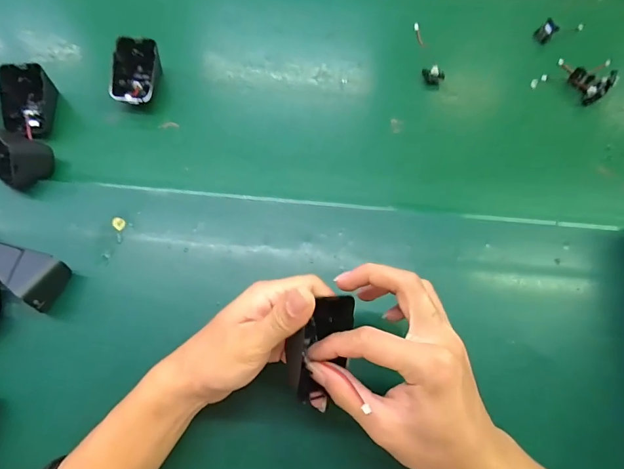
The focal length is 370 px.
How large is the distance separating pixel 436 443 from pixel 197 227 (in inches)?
10.13

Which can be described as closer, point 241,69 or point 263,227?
point 263,227

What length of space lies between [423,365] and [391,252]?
0.153 m

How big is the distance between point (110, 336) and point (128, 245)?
0.080 meters

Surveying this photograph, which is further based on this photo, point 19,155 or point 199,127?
point 199,127

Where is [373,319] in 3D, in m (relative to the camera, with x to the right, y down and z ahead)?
(0.050, 0.070, 0.303)

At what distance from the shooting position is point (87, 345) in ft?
1.039

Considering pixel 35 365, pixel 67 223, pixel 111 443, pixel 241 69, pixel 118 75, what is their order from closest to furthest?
pixel 111 443 → pixel 35 365 → pixel 67 223 → pixel 118 75 → pixel 241 69

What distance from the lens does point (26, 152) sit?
0.330 metres

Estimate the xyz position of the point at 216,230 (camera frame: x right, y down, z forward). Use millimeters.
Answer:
(-90, -4, 346)

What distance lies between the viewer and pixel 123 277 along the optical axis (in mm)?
331

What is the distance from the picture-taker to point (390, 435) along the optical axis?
22.2 cm

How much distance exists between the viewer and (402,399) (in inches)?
8.80

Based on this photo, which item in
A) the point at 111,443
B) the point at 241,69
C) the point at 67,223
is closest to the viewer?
the point at 111,443

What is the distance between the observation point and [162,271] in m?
0.334

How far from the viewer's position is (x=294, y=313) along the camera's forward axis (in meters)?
0.226

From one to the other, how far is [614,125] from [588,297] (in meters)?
0.216

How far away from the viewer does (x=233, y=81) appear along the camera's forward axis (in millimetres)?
701

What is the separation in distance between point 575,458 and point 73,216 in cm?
51.8

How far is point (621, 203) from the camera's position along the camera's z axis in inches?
15.48

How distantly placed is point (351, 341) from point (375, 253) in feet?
0.423

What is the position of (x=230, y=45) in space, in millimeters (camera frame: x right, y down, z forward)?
(-152, -351, 673)

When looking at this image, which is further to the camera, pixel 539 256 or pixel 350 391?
pixel 539 256
